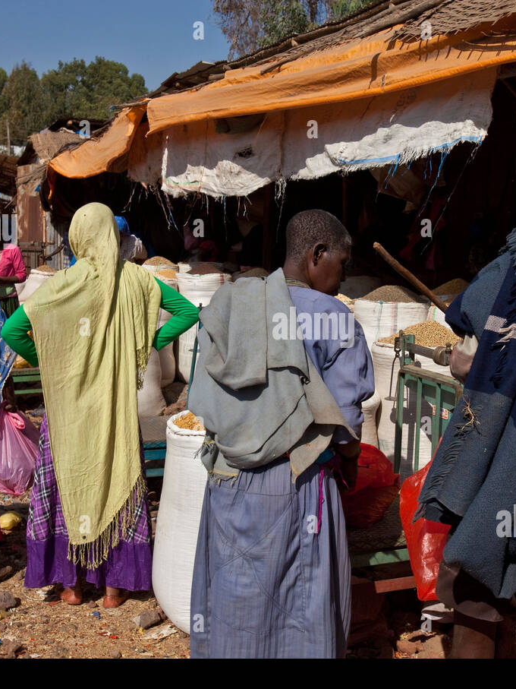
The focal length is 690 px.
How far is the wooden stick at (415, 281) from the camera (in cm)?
282.0
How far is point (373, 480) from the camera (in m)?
3.021
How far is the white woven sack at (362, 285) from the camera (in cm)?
628.1
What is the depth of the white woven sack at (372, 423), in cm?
401.6
